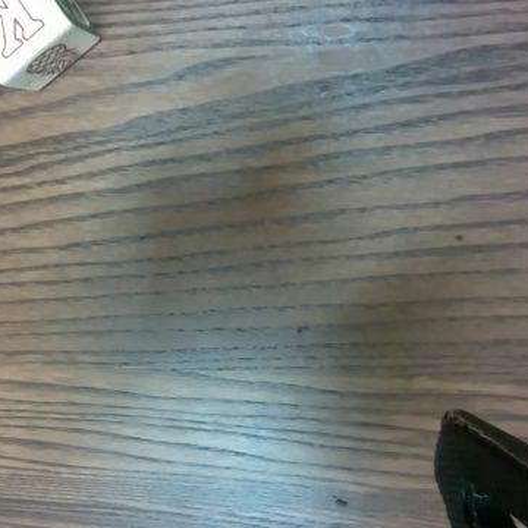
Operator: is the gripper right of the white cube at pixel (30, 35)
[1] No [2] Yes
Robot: 2
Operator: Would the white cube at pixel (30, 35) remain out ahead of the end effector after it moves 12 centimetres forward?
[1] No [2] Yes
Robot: 1
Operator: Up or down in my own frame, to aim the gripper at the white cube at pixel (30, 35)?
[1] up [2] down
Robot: 1
